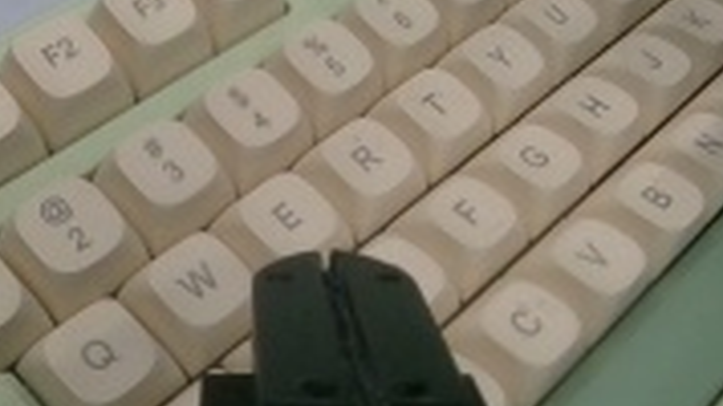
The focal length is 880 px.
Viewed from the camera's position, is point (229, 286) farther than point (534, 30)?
No

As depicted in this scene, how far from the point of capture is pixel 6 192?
0.449ft

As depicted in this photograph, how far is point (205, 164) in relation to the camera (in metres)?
0.14

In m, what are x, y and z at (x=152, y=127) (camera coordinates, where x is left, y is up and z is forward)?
(0.034, 0.012, 0.142)

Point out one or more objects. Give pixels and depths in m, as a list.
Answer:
- letter keys (363, 164): 0.151 m

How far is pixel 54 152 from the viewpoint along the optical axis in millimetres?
145

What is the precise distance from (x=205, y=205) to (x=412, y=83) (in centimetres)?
4.7

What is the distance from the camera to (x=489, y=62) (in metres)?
0.17

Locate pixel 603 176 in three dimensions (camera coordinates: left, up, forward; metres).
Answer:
(-0.043, 0.004, 0.171)

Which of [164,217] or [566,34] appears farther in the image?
[566,34]

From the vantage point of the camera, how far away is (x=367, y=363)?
0.08m

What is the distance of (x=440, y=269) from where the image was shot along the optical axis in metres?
0.14

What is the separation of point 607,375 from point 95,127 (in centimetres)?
9.2

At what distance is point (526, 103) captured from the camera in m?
0.17

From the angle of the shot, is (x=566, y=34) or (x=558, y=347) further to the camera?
(x=566, y=34)

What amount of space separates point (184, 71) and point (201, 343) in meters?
0.06

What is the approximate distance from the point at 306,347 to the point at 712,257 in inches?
3.86

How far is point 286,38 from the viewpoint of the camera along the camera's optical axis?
6.74 inches
